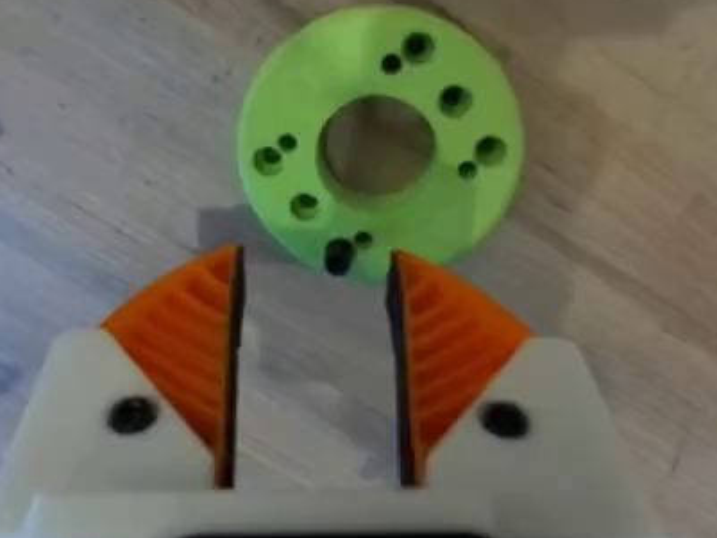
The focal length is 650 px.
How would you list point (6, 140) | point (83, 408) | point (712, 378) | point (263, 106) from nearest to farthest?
point (83, 408) → point (263, 106) → point (6, 140) → point (712, 378)

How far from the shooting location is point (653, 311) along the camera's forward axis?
0.245m

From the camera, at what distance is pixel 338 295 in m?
0.245

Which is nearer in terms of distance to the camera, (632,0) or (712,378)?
(632,0)

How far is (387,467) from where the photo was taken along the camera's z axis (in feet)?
0.919

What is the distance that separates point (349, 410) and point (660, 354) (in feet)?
0.390

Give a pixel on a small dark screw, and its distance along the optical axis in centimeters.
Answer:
(338, 258), 21.6 centimeters

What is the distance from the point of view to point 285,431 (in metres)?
0.273

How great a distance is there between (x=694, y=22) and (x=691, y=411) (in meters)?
0.145

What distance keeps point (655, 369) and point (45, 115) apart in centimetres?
24.0

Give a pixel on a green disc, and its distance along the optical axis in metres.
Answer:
[379,136], 0.215 metres

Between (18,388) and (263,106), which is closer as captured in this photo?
(263,106)

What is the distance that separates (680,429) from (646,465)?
0.021 metres

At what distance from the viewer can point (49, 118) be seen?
21.8 centimetres

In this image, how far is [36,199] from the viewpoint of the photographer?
0.757ft

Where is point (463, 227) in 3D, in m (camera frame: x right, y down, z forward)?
(0.033, -0.013, 0.212)

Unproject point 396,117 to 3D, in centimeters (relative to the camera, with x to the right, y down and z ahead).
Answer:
(1.2, -5.0, 21.3)

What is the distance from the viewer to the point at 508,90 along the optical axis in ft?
0.641

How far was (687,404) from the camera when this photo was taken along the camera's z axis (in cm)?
26.2
